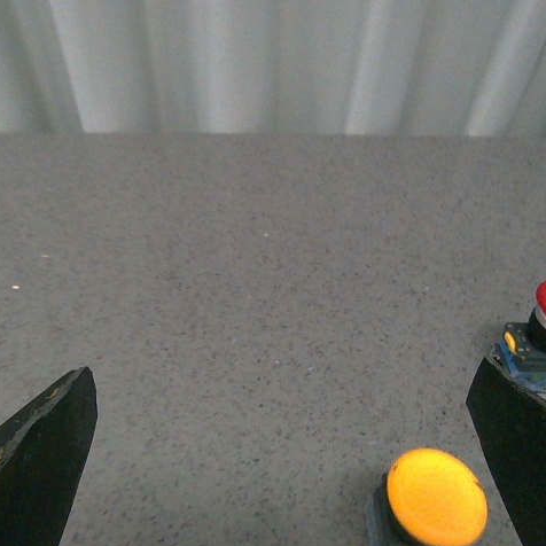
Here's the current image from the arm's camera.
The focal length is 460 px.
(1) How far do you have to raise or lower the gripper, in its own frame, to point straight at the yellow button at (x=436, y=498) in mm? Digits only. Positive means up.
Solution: -100
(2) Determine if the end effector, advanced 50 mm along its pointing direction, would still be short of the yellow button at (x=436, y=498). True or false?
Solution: False.
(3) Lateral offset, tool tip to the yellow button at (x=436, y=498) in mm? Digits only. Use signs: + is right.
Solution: +71
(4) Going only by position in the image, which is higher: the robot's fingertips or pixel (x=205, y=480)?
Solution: The robot's fingertips.
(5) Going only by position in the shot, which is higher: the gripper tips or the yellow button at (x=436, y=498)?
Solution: The gripper tips.
